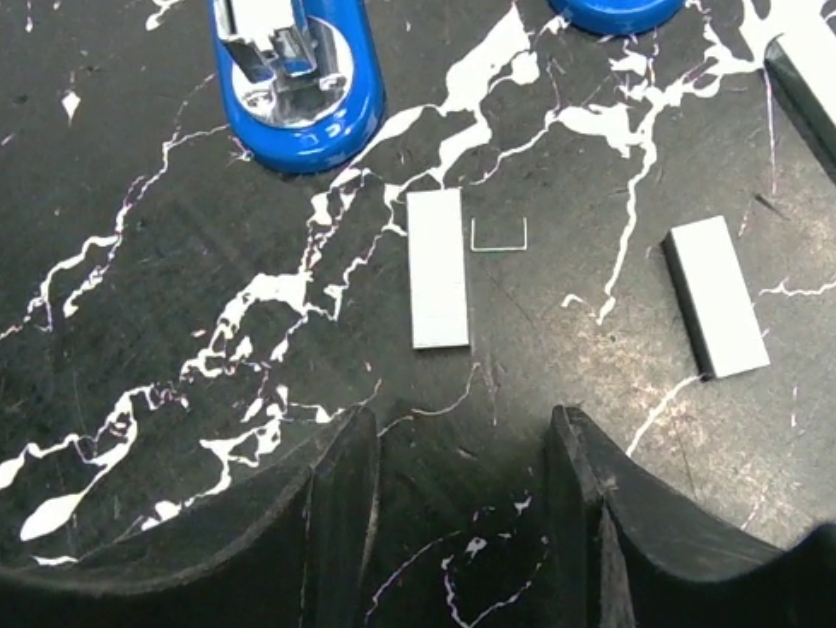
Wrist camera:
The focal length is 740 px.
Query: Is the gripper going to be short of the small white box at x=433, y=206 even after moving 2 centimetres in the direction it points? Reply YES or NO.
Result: YES
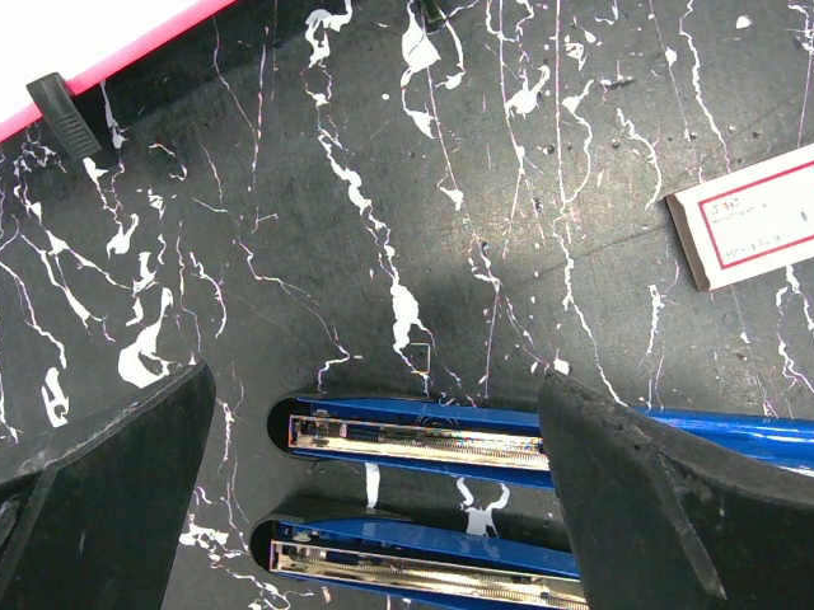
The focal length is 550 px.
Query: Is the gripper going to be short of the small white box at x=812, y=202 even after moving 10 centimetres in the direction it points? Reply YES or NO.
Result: NO
